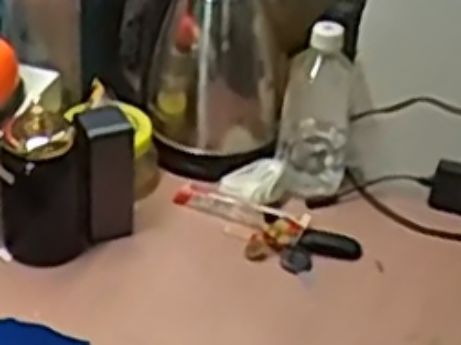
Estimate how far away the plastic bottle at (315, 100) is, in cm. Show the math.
Edges: (328, 20), (307, 202)
True span ~ 19.2 cm
Span in pixels = sqrt((328 - 307)**2 + (202 - 20)**2) = 183 px
Focal length ~ 1060 px
Distance = focal length * true span / span in pixels = 1060 * 19.2 / 183 = 111.2 cm
